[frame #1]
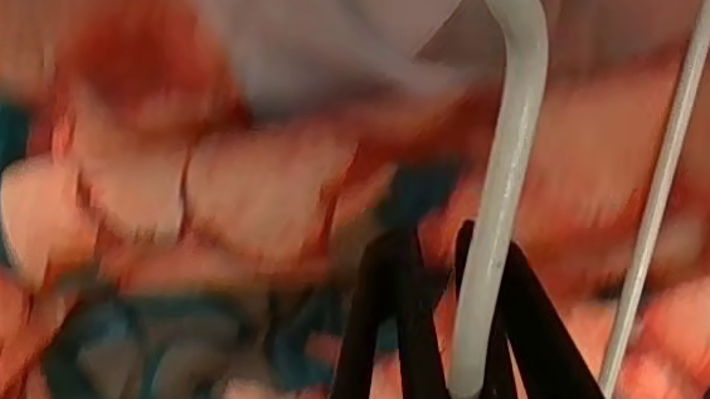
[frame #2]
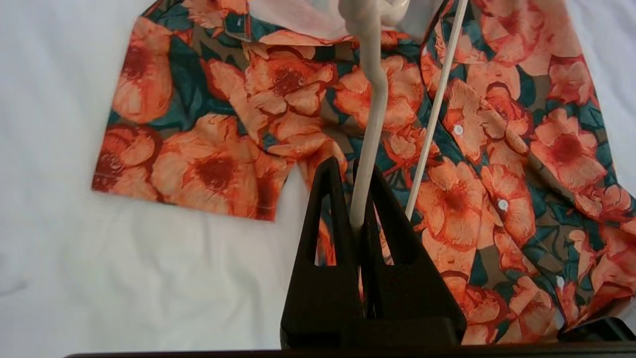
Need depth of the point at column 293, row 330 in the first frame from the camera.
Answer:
The point at column 293, row 330 in the first frame sits about 0.273 m away.
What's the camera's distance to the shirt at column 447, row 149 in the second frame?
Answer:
The depth is 0.368 m.
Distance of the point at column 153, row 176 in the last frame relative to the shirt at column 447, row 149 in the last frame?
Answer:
It comes to 0.313 m.
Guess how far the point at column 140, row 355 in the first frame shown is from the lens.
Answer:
0.261 m.
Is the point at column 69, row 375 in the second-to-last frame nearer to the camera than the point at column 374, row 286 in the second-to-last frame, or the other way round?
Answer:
That would be the point at column 374, row 286 in the second-to-last frame.
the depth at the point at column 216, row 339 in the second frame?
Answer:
Close to 0.302 m.
